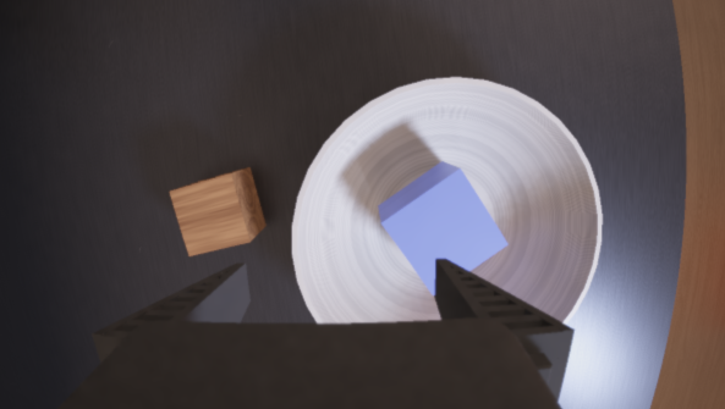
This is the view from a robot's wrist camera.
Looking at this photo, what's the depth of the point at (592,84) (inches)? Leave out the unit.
10
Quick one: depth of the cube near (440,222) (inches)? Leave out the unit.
9
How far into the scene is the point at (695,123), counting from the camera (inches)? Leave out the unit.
40
